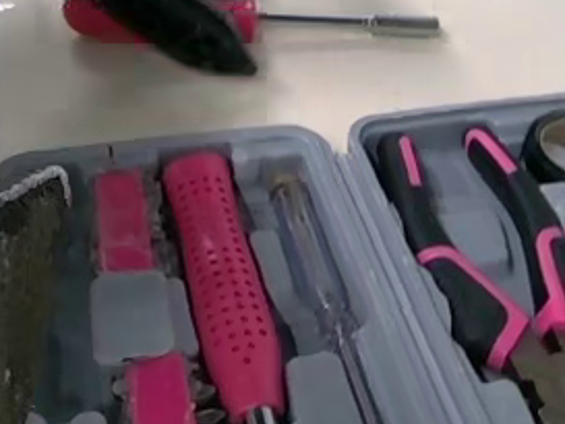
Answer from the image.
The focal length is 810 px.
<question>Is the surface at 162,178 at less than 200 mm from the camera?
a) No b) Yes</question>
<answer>a)</answer>
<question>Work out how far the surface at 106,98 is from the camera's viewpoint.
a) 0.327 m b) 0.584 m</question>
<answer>a)</answer>
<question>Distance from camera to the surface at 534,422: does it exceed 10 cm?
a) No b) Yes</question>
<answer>b)</answer>
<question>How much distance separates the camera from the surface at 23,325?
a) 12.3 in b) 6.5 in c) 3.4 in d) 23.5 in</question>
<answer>c)</answer>
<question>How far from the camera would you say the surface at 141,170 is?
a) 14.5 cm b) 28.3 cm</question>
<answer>b)</answer>
